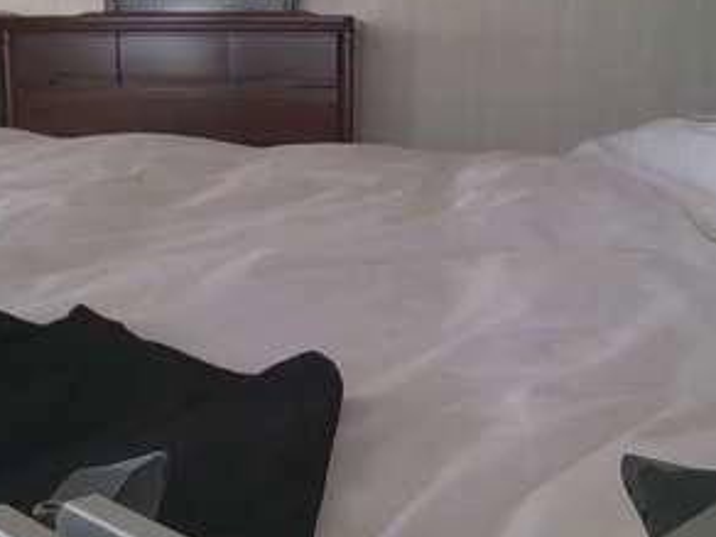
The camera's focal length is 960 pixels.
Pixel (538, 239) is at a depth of 77.6 centimetres.
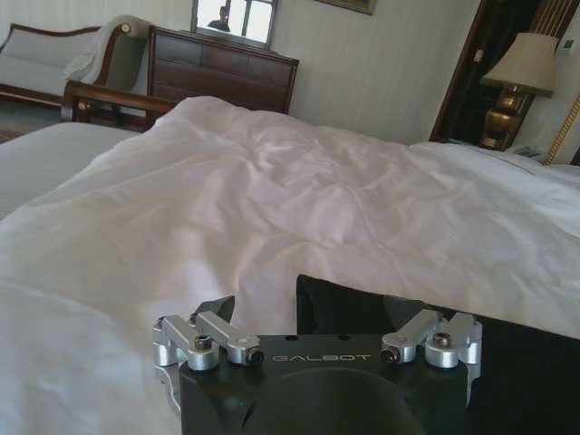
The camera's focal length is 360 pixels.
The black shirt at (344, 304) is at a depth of 36.4 centimetres.
